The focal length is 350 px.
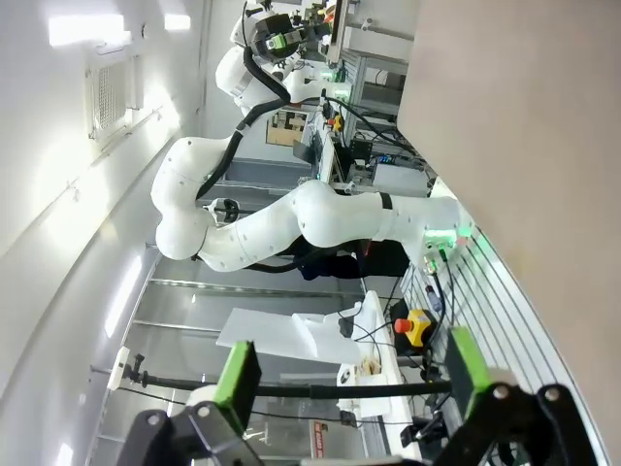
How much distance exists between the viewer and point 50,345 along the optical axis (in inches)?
80.36

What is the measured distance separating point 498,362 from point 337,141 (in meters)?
1.849

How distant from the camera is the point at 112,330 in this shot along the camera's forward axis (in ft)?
9.859

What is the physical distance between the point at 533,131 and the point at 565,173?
0.079 meters

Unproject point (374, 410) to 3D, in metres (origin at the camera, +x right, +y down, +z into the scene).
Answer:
(0.185, 0.441, 0.855)

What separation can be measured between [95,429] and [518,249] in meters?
3.586

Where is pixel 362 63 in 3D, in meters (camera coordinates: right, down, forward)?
(0.333, -1.030, 1.829)

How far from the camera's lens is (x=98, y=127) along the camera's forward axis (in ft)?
7.826

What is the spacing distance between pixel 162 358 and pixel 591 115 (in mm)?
3367

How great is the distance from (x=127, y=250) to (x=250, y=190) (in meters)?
2.147

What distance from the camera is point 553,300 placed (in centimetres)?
31.8

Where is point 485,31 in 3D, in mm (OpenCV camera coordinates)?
(281, -328, 426)

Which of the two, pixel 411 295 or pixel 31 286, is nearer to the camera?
pixel 411 295

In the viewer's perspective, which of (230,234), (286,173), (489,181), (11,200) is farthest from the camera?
(286,173)

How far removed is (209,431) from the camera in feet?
0.286

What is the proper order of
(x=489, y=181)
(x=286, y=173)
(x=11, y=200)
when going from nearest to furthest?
1. (x=489, y=181)
2. (x=11, y=200)
3. (x=286, y=173)

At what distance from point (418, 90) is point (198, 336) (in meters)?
3.095

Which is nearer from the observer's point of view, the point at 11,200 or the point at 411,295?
the point at 411,295

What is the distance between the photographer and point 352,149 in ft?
7.253

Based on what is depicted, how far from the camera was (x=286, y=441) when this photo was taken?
7.996 feet

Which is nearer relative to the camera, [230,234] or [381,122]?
[230,234]

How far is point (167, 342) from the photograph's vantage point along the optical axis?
3.121 meters

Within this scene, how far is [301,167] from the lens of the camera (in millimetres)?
5503
